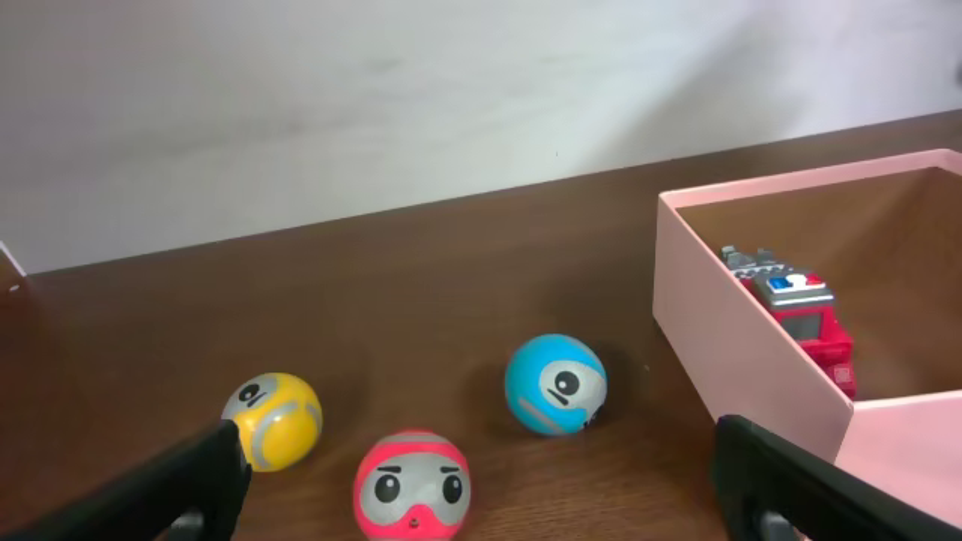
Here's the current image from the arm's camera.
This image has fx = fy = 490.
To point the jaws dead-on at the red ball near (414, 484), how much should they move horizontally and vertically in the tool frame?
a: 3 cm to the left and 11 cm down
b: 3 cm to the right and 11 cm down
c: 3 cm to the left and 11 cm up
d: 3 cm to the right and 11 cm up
a
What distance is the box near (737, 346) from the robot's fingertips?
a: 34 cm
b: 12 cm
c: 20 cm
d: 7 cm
c
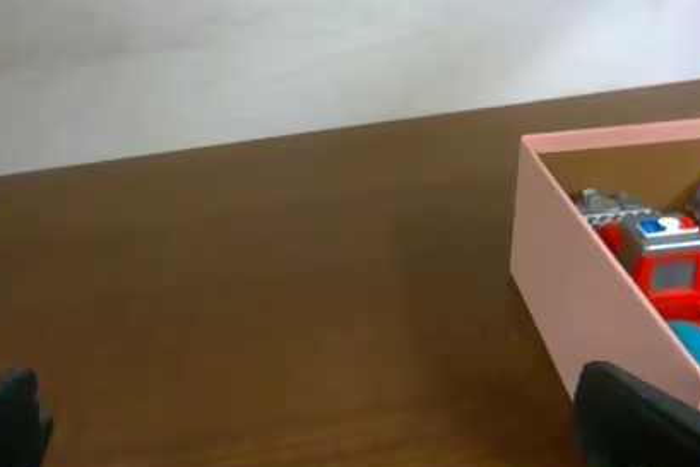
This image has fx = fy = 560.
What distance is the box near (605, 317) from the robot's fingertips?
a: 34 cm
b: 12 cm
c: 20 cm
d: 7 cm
c
